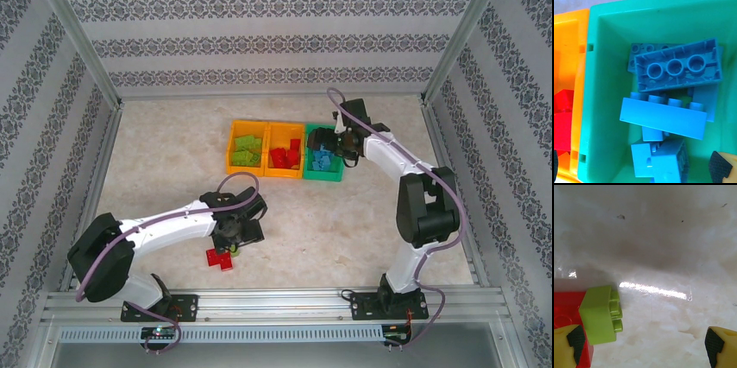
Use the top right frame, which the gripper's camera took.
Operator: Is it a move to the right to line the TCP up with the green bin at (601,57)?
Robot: No.
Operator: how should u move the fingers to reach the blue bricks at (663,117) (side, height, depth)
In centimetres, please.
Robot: Right by 2.3 cm; up by 0.6 cm; forward by 3.5 cm.
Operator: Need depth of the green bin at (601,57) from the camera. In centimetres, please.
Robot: 13.9 cm.
